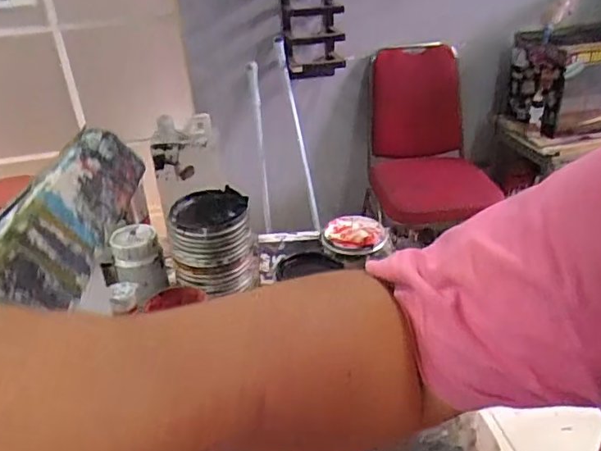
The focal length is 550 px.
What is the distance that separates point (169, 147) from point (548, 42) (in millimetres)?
2038

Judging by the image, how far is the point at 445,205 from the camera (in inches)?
75.38

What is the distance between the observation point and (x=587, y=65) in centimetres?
193.4

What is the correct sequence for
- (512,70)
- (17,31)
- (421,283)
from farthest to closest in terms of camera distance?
(512,70)
(17,31)
(421,283)

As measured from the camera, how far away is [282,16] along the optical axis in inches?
67.81

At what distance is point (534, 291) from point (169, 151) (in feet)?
1.932

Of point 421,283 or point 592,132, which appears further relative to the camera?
point 592,132

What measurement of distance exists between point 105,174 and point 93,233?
48 millimetres

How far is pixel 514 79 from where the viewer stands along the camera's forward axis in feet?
7.407

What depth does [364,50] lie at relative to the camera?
202.8 centimetres

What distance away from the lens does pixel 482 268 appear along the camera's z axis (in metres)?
0.277

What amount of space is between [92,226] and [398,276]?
6.32 inches

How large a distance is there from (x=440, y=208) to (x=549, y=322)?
1671 millimetres

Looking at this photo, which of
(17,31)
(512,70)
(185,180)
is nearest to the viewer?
(185,180)

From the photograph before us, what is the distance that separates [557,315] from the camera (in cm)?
25.8

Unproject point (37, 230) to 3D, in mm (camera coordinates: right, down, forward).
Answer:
(-102, 2, 213)

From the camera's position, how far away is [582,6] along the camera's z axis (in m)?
2.335

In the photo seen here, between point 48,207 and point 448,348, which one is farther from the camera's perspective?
point 448,348

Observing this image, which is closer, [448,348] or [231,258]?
[448,348]

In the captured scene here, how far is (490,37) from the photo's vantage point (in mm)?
2314

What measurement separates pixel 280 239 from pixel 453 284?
641 mm

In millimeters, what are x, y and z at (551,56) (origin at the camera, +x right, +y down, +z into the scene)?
(1049, -708, 2269)

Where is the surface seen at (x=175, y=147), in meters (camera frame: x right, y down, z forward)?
(-0.172, -0.108, 0.754)
